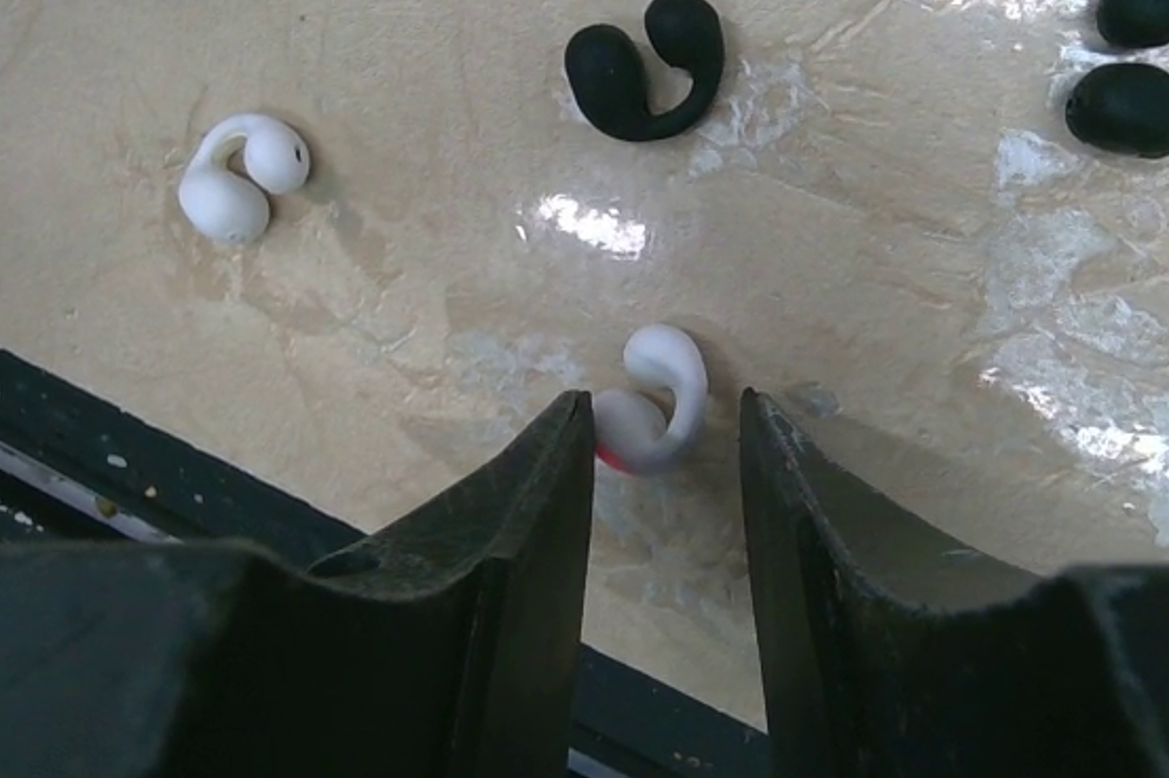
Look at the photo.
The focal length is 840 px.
Q: From end to end, how long is the white earbud at (229, 212)? Report lengths in cm.
A: approximately 2.8 cm
Q: Give me the width of the white earbud at (229, 212), please. Report lengths in cm.
A: approximately 1.7 cm
Q: What's the camera depth reading for the white earbud at (229, 212)? Report lengths in cm.
A: approximately 16.5 cm
